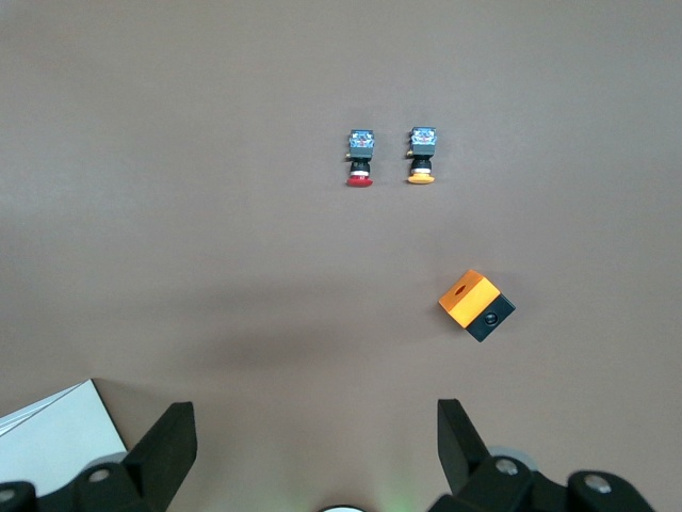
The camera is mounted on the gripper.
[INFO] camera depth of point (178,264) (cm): 65.9
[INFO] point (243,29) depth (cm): 60.8
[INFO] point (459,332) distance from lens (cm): 66.0
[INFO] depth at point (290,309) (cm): 66.3
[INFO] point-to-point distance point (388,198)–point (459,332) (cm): 24.1
